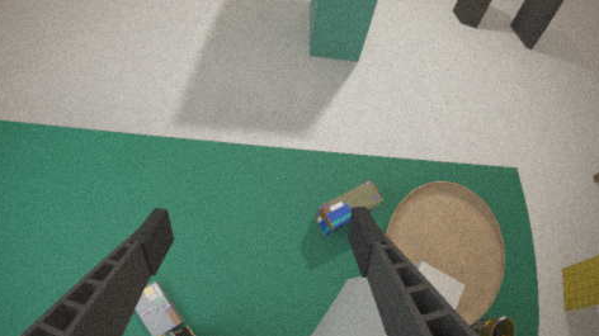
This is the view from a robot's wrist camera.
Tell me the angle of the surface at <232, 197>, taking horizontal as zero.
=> 0 degrees
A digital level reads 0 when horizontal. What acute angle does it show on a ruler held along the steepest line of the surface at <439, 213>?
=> 0 degrees
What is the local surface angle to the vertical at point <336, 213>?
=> 90 degrees
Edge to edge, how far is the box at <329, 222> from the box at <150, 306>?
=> 18.8 centimetres
